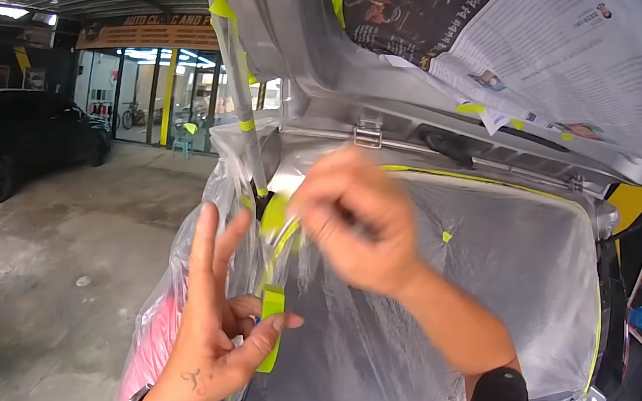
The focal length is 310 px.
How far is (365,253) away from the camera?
211 millimetres

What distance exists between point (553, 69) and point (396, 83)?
0.250 m

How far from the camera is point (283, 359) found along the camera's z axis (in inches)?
21.72

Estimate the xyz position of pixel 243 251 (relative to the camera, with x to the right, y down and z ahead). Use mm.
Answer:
(-129, 87, 511)

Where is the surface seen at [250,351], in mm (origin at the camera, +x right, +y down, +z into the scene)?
(-50, 118, 216)

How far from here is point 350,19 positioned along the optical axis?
1.141ft

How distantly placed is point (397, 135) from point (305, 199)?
1.671ft

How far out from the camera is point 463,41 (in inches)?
12.78

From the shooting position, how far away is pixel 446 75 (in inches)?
16.80

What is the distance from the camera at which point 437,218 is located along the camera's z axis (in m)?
0.631

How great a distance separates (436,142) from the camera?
63.9 centimetres

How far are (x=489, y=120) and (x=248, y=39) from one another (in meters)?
0.439

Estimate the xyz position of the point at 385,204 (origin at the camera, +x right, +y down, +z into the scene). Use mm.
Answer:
(42, 3, 201)

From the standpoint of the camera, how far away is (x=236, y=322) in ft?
0.841

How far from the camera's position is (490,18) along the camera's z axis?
0.862 feet
